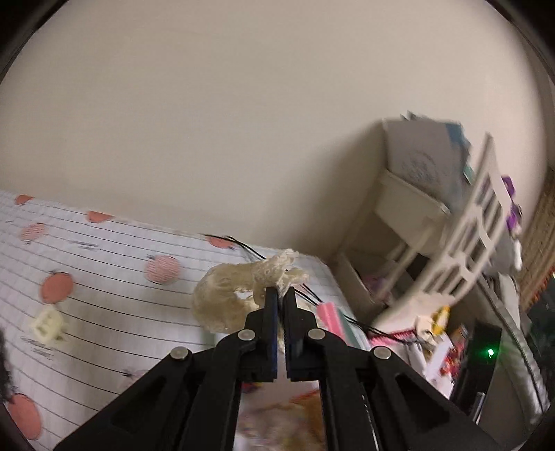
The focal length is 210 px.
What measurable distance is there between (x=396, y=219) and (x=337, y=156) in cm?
20.9

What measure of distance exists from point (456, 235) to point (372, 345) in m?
0.26

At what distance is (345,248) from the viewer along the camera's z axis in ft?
2.03

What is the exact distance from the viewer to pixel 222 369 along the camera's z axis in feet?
0.20

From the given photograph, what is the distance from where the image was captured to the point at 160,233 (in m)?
0.39

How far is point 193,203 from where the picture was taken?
0.45 metres

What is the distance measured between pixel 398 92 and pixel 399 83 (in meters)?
0.03

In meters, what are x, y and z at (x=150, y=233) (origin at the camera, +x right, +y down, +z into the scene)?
(-0.258, -0.010, 0.382)

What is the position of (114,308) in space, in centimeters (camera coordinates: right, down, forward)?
(-22.9, 9.8, 22.6)

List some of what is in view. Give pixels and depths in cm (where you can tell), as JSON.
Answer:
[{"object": "small cream block", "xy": [47, 324]}, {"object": "checked tablecloth", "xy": [104, 278], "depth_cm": 25.2}, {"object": "cream lace scrunchie", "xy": [229, 298]}]

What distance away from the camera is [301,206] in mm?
528

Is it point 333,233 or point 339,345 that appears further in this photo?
point 333,233

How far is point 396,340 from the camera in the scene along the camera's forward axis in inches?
15.44

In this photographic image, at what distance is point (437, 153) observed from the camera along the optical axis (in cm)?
32.3

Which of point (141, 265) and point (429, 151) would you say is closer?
point (141, 265)

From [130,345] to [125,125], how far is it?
407 millimetres

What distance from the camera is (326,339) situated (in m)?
0.08

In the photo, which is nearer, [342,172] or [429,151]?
[429,151]
